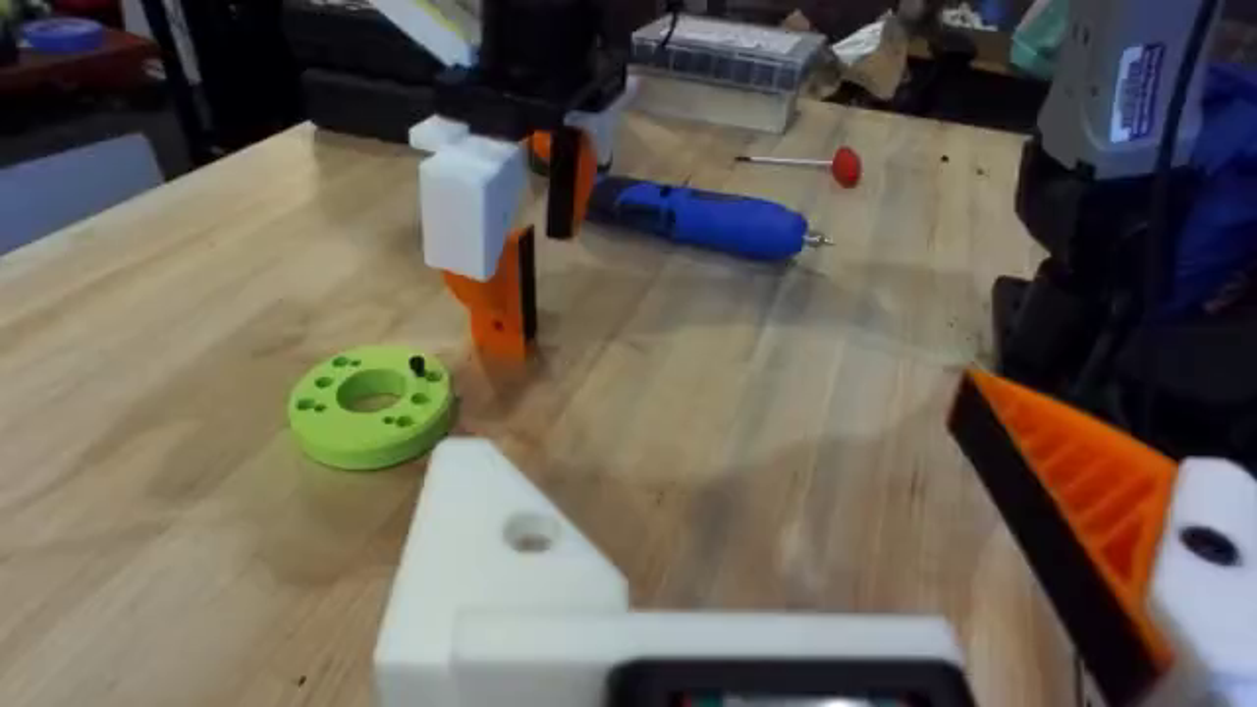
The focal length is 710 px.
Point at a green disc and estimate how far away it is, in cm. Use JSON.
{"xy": [374, 399], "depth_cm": 42.1}
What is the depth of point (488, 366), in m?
0.46
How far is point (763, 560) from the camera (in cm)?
34.7
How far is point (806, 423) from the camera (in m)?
0.43
